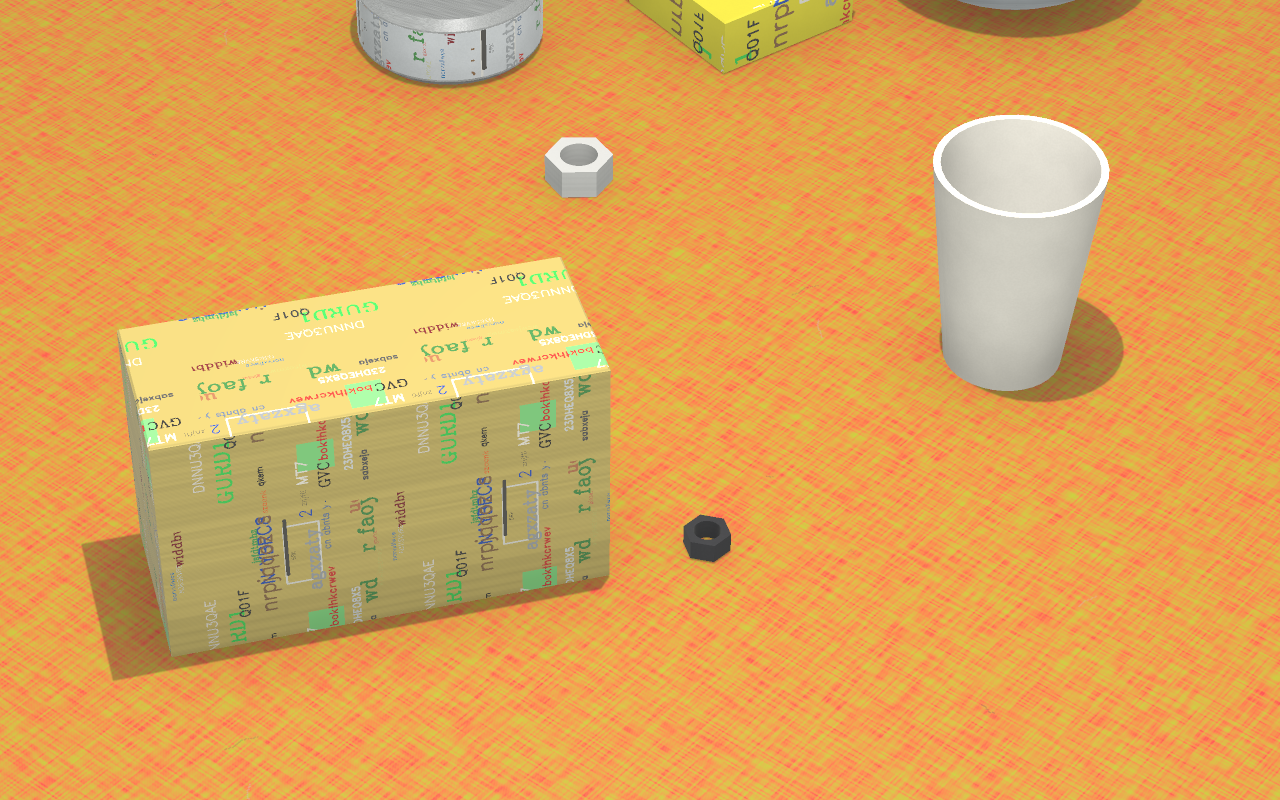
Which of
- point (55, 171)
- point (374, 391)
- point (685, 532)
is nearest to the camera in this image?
point (374, 391)

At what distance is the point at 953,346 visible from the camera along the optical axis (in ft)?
4.391

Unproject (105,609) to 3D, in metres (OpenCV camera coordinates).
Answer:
(-0.199, 0.078, 1.237)

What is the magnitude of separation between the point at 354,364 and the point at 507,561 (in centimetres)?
10.0

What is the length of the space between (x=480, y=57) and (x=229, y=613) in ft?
1.216

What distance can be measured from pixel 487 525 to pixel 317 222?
0.818 ft

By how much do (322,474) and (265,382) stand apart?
0.126 ft

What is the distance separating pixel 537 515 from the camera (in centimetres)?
122.3

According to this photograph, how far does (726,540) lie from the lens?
4.131 ft

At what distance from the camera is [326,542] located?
3.945 feet

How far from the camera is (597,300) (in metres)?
1.382

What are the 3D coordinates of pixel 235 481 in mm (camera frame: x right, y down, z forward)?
(-143, 29, 1172)

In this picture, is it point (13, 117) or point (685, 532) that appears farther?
point (13, 117)

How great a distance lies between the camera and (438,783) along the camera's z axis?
117.1cm

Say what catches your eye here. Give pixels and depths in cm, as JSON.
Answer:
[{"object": "cup", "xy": [1012, 255], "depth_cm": 128.6}]

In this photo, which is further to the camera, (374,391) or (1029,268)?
(1029,268)

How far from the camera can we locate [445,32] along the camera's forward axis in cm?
147.8

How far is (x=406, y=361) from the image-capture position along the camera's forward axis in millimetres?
1190
